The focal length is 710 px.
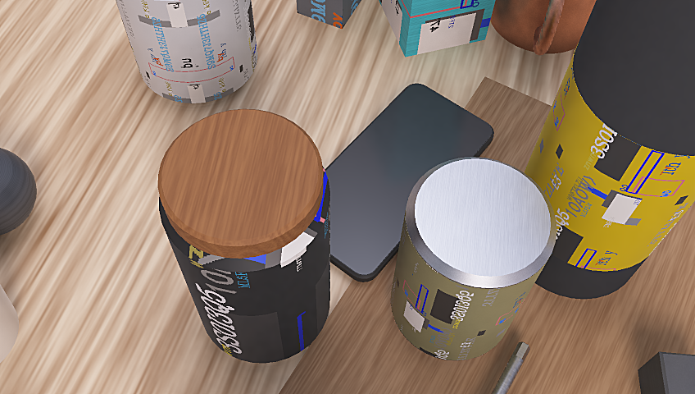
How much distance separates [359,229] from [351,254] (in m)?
0.019

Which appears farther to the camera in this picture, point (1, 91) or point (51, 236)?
point (1, 91)

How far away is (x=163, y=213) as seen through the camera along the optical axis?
0.320m

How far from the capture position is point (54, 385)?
1.340 ft

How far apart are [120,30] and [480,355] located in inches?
14.45

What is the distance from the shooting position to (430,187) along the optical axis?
35.2cm

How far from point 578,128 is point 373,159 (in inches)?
6.85

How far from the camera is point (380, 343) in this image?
42.4 centimetres

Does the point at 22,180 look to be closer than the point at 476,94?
Yes

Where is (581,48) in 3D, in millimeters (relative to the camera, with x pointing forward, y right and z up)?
(324, 107, 68)

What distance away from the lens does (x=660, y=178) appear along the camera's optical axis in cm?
32.6

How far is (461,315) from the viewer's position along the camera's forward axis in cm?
35.8

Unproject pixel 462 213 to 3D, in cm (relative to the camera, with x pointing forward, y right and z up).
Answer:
(34.5, 5.6, -0.8)

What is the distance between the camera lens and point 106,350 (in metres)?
0.420

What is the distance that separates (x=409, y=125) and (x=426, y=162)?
34 mm

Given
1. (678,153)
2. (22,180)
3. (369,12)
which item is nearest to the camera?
(678,153)

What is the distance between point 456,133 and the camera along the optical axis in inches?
19.58
